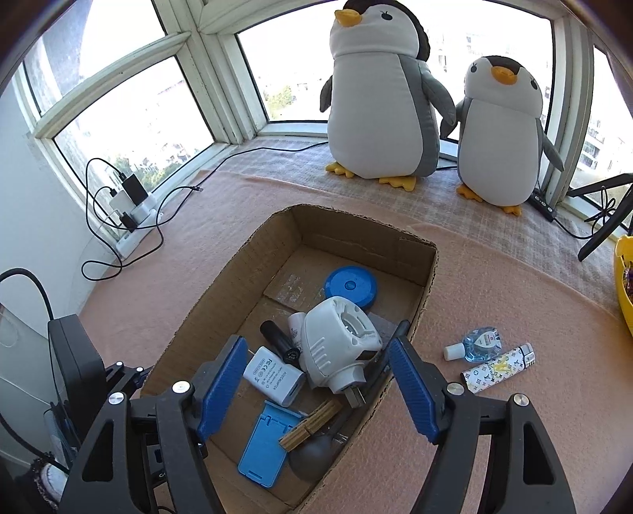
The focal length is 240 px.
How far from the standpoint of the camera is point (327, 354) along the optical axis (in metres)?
0.158

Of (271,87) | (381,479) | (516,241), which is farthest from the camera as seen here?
(271,87)

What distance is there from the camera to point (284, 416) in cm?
17.9

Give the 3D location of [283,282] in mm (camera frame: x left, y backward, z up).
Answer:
(37, -262, -9)

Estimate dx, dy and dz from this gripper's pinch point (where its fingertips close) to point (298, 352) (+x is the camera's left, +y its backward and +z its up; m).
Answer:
(0.017, -0.067, -0.028)

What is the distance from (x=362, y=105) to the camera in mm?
264

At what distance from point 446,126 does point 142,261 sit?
548 millimetres

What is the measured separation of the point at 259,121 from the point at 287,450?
0.685 m

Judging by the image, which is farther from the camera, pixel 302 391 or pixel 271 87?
pixel 271 87

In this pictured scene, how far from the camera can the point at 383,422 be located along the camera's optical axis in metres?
0.169

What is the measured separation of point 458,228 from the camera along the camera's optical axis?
264mm

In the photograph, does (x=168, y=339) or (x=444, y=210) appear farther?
(x=444, y=210)

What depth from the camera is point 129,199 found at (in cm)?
39.1

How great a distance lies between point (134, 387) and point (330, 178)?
392 millimetres

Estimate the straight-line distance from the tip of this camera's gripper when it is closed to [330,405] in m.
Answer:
0.077

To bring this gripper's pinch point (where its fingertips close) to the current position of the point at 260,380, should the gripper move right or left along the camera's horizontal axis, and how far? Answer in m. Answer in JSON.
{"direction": "left", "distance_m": 0.048}

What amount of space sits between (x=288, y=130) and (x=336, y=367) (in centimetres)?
55.0

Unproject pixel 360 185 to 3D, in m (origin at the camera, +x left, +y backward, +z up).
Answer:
(-0.065, -0.349, 0.136)

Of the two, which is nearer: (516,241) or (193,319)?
(193,319)

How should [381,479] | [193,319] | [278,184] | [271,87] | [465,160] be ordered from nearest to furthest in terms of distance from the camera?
1. [381,479]
2. [193,319]
3. [465,160]
4. [278,184]
5. [271,87]

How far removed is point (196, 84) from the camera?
1.364 ft

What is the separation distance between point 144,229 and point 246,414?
0.437 metres

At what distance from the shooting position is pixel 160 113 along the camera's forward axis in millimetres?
403

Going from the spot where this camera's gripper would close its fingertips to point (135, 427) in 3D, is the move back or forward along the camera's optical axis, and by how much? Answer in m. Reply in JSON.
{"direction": "back", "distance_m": 0.075}

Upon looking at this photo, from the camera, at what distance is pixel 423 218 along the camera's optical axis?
0.286 m

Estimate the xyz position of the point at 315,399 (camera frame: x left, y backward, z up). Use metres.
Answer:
(0.002, -0.188, -0.105)

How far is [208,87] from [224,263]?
0.490 meters
